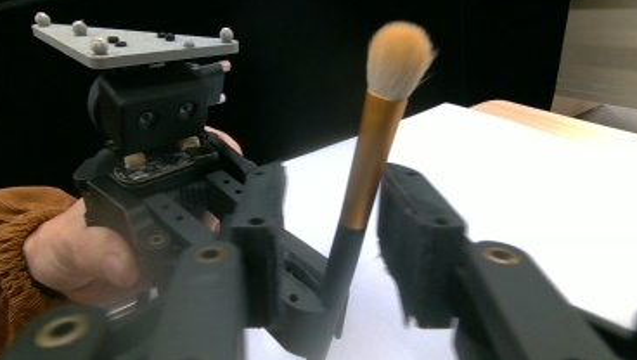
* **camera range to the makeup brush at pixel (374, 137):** 8.5 centimeters
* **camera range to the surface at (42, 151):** 82.4 centimeters
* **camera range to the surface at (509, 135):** 49.2 centimeters
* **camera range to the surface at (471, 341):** 6.7 centimeters
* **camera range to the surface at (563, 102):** 172.2 centimeters
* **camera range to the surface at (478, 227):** 35.5 centimeters
